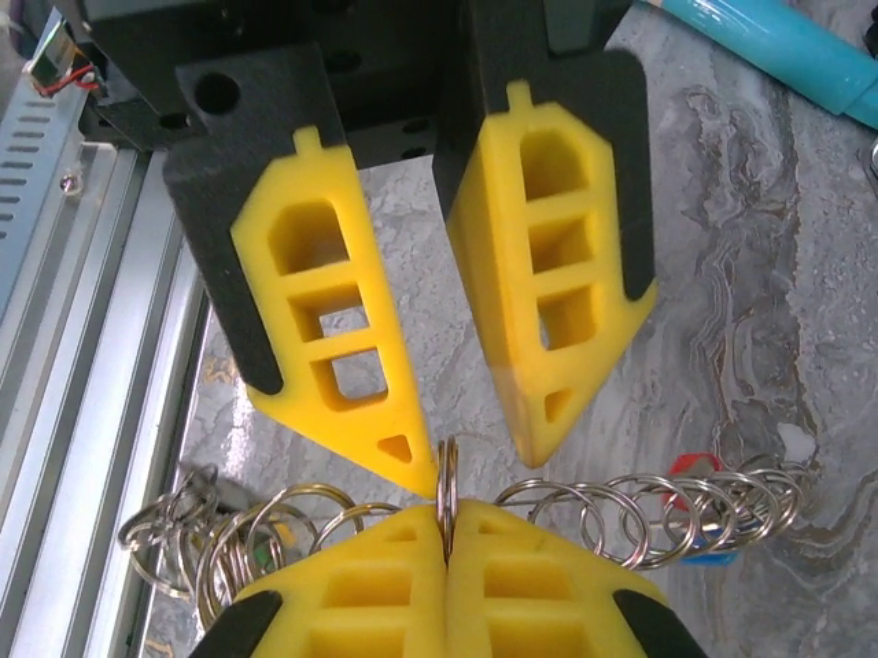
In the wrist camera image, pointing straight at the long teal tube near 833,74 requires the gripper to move up.
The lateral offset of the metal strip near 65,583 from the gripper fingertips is 6.3 inches to the left.
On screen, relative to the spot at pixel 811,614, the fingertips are higher.
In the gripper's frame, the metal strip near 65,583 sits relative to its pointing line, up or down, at 4.7 inches down.
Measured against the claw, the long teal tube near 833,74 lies right.
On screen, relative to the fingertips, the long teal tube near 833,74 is higher.
